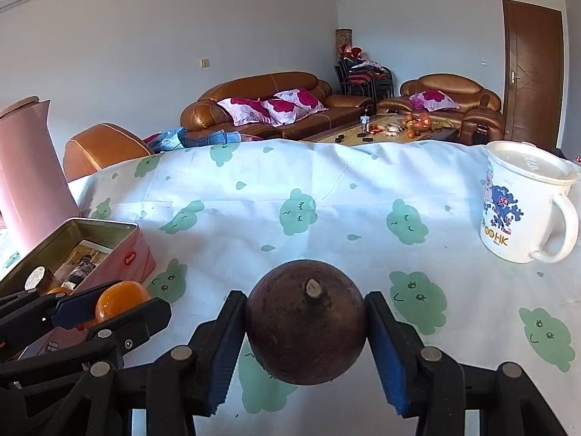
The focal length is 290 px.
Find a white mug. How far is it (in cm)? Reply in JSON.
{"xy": [529, 183], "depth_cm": 18.0}
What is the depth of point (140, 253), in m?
0.244
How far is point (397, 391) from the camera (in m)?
0.068
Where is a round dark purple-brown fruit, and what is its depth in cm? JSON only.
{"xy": [306, 324], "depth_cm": 9.2}
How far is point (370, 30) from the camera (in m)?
3.526
